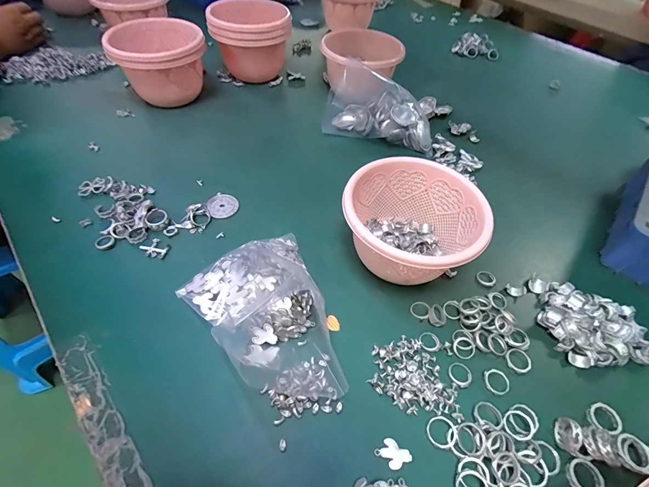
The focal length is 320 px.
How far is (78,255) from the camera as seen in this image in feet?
1.227

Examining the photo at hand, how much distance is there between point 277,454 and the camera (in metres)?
0.263

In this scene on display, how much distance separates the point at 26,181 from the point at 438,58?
0.824 metres

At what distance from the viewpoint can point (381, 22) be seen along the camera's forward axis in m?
0.877

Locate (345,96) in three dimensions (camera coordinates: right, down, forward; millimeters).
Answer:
(37, -257, 557)

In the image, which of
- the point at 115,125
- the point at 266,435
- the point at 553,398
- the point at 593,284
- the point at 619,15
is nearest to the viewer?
the point at 266,435

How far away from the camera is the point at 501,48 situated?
30.55 inches

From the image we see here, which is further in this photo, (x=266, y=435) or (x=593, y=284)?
(x=593, y=284)

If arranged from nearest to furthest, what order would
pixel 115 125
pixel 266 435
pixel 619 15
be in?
pixel 266 435, pixel 115 125, pixel 619 15

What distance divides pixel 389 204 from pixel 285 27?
0.418m

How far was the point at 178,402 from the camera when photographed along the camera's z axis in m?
0.287

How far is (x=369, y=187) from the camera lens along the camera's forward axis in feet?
1.267

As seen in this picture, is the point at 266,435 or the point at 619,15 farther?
the point at 619,15

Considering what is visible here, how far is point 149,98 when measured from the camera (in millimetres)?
561

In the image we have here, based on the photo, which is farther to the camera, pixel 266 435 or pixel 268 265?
pixel 268 265

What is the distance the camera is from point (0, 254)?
0.626m

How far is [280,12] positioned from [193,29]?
0.570 ft

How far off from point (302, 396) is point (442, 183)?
28.0cm

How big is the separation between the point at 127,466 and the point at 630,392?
453 millimetres

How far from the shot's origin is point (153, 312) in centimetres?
33.5

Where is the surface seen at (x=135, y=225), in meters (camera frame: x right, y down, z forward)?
(-0.234, -0.023, 0.395)

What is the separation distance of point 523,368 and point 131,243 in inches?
17.68

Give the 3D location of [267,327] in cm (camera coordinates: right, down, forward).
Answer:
(-5.6, 8.2, 31.4)
